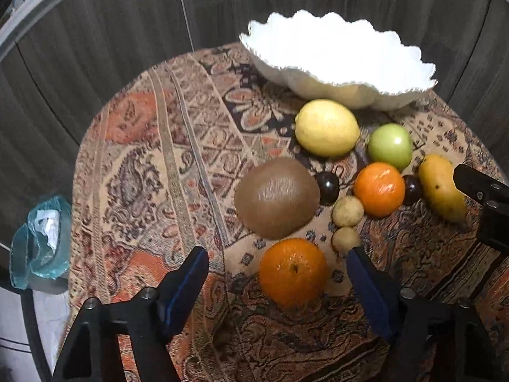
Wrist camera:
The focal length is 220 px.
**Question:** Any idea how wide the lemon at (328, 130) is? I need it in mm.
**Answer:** 60 millimetres.

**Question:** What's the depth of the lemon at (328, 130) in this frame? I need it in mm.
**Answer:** 182 millimetres.

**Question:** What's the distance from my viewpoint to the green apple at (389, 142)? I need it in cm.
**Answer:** 18.2 centimetres.

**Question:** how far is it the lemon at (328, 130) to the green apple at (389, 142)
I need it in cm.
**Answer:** 6.1 centimetres.

